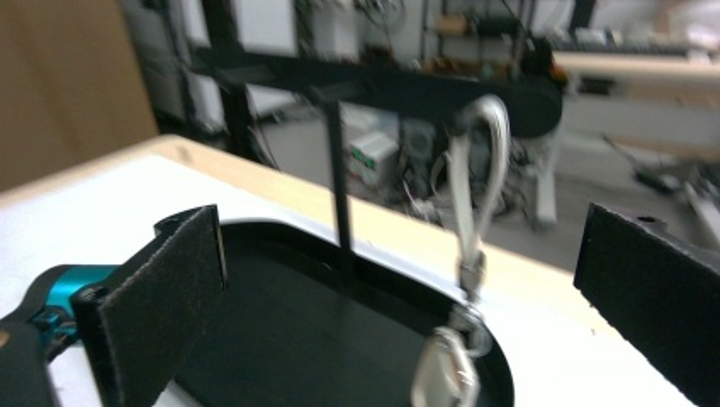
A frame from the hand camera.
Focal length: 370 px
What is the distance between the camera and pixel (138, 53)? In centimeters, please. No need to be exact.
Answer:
196 centimeters
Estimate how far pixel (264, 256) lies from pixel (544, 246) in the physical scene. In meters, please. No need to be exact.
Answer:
1.31 meters
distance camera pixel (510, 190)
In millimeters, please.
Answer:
1706 millimeters
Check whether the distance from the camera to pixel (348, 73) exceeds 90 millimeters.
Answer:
Yes
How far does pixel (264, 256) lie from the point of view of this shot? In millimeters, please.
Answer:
346 millimeters
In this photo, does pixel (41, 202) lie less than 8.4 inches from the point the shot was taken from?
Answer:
No
